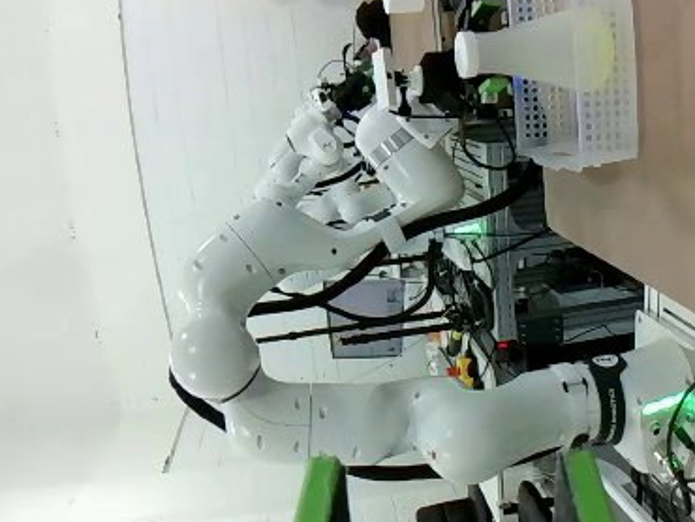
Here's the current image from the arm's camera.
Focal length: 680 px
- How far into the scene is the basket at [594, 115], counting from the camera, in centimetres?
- Approx. 66.8 cm
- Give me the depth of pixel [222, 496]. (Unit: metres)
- Approx. 3.592 m
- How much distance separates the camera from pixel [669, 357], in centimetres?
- Approx. 83.7 cm
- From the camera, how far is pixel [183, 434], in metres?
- Approx. 4.285 m
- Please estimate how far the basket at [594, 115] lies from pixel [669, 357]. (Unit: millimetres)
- Approx. 372 mm
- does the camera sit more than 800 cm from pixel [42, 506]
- No
